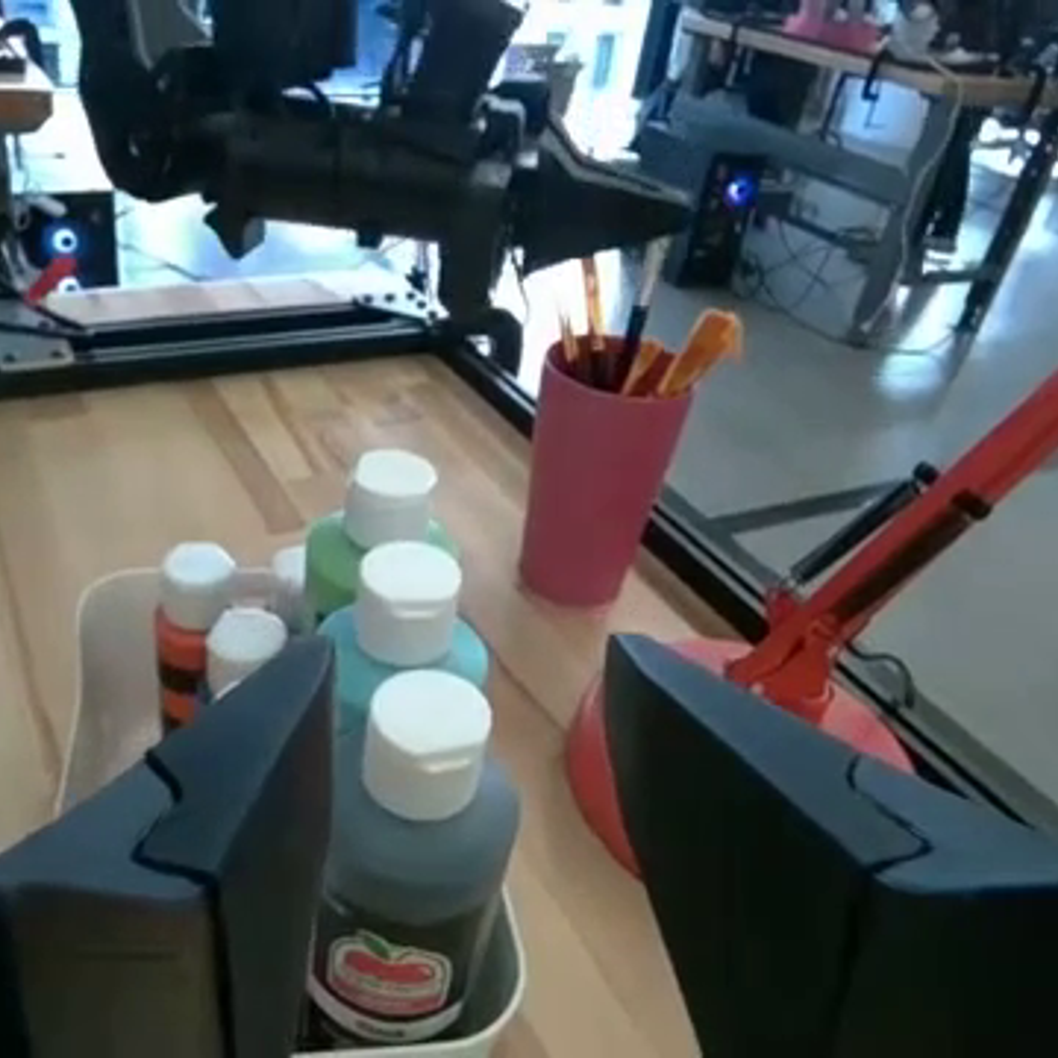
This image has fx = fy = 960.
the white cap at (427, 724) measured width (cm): 2.6
